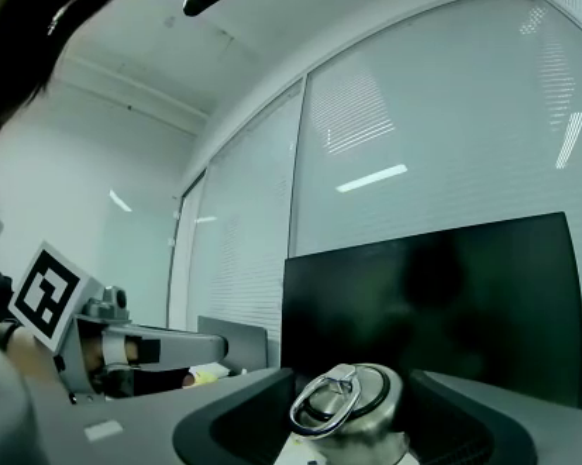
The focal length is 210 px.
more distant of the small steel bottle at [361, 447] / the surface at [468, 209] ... The surface at [468, 209].
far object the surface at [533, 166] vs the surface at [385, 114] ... The surface at [385, 114].
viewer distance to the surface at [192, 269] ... 1.67 metres.
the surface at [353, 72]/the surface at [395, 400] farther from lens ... The surface at [353, 72].
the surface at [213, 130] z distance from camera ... 2.39 metres.
